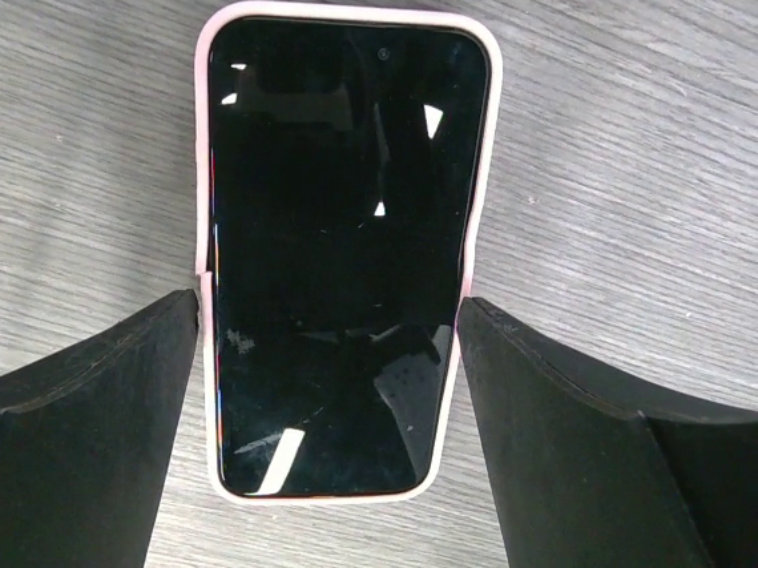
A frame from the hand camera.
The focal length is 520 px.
fingertips → the phone seen at x=339, y=248: 0.019 m
